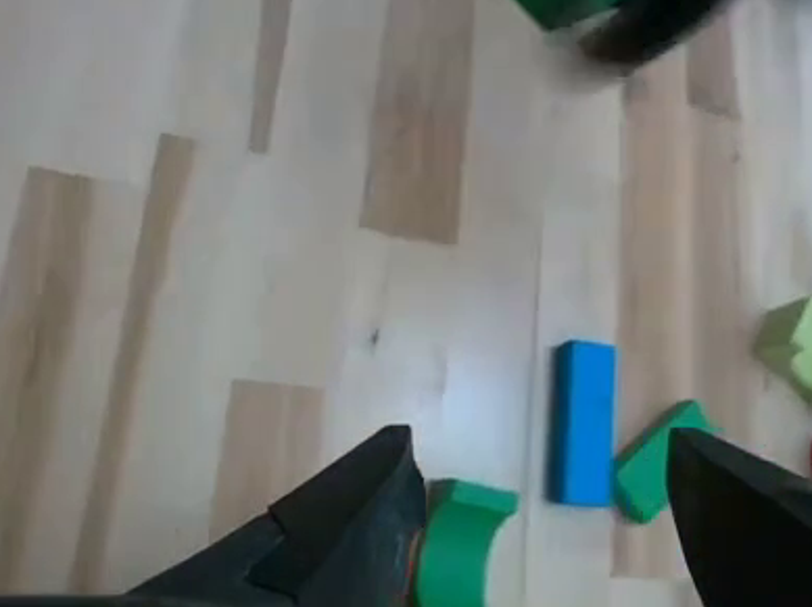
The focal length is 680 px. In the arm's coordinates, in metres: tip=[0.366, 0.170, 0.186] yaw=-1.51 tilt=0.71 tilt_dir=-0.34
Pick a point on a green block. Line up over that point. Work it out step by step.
Green block: pixel (639, 468)
Spot straight below the gripper: (367, 502)
Gap right in the image: about 0.123 m
Gap up in the image: about 0.018 m
Image right, in the arm's axes = (cos(yaw), sin(yaw)) = (cos(-1.51), sin(-1.51)) = (0.061, -0.998)
Image up, in the arm's axes = (-sin(yaw), cos(yaw)) = (0.998, 0.061)
Move = gap right * image right + gap up * image up = 0.123 * (0.061, -0.998) + 0.018 * (0.998, 0.061) = (0.025, -0.122) m
New position = tip + move = (0.366, 0.170) + (0.025, -0.122) = (0.391, 0.048) m
Length of the move = sqrt(0.025^2 + (-0.122)^2) = 0.125 m
Lined up before moving (within 0.02 m)? 0.125 >= 0.02, so no
